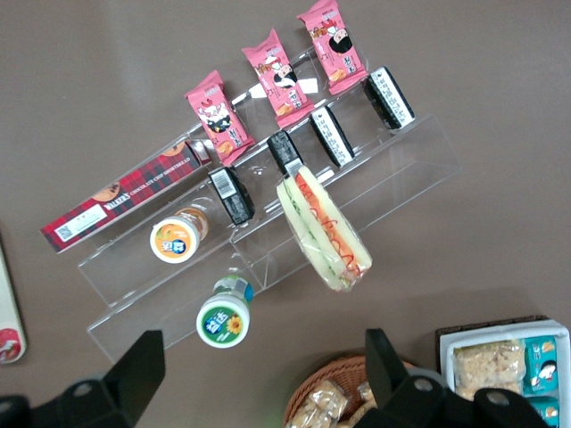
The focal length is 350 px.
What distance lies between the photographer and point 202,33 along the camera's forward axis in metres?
0.53

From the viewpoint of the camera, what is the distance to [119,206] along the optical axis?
46.0cm

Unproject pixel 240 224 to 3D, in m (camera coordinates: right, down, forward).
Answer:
(-0.062, 0.012, 0.436)

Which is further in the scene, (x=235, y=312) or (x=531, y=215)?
(x=531, y=215)

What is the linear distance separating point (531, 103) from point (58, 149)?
2.521 feet

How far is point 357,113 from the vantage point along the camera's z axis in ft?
1.78

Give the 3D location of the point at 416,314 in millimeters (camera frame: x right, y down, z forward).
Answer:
(226, 178, 611)

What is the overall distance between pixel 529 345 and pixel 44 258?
846mm

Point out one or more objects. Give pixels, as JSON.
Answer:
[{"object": "stepped clear display stand", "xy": [375, 178]}]

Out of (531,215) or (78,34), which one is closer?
(78,34)

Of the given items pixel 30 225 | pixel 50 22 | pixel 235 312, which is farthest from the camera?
pixel 30 225

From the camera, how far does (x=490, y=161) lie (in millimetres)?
564

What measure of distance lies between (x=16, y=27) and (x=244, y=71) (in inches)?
13.81

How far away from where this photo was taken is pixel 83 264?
584 mm

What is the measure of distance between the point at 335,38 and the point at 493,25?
26.7 cm

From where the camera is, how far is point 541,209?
1.898ft

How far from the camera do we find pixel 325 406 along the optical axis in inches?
22.42

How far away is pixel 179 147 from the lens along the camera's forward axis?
1.463 ft
